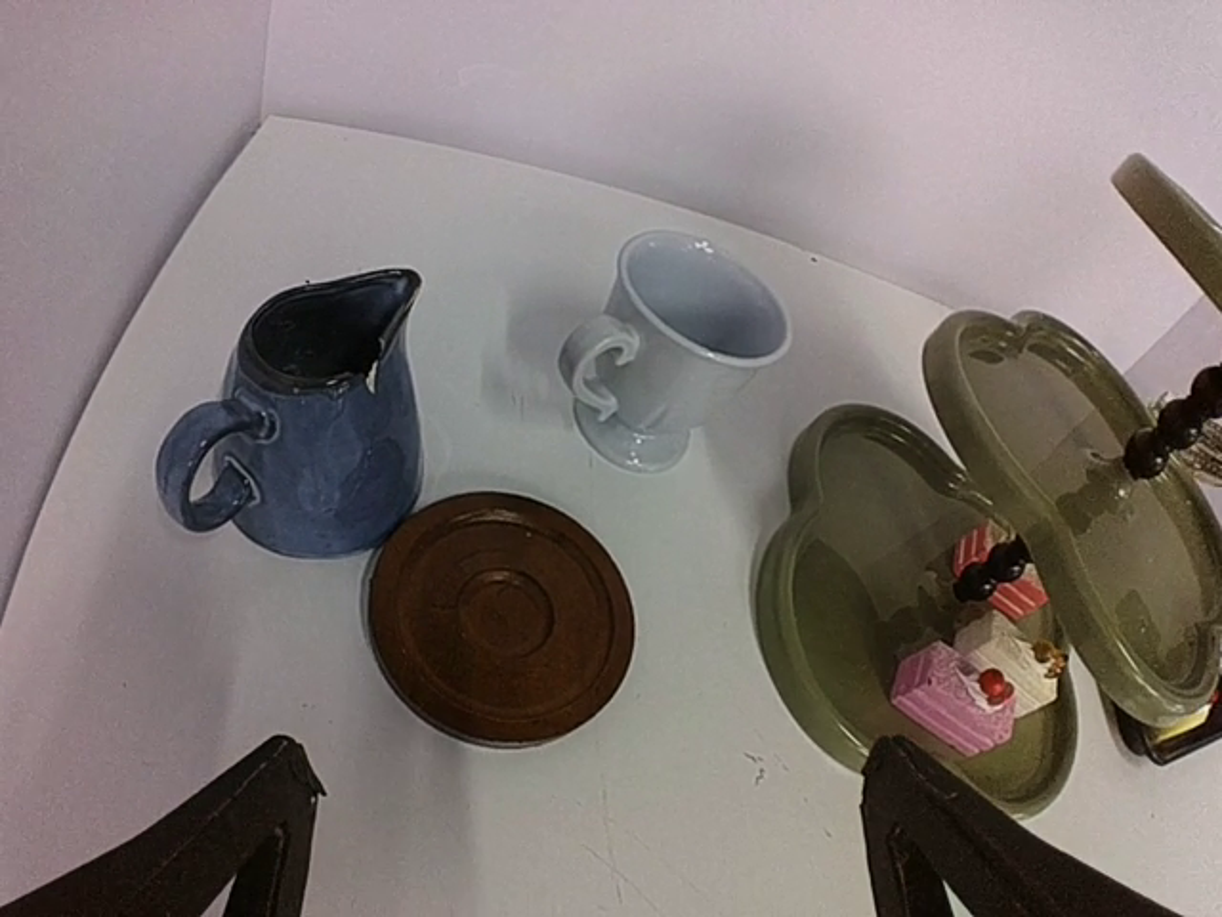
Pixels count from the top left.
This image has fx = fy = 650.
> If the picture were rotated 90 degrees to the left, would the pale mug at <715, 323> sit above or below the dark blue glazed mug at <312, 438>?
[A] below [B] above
[B] above
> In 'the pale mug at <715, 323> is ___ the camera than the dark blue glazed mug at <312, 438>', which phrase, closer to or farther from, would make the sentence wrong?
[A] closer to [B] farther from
[A] closer to
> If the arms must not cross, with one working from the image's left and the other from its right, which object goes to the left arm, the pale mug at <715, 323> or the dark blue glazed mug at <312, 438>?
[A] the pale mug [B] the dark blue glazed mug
[B] the dark blue glazed mug
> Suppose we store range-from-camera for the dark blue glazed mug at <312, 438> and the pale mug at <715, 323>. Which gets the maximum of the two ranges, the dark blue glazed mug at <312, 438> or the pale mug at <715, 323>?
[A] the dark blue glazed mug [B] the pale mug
[B] the pale mug
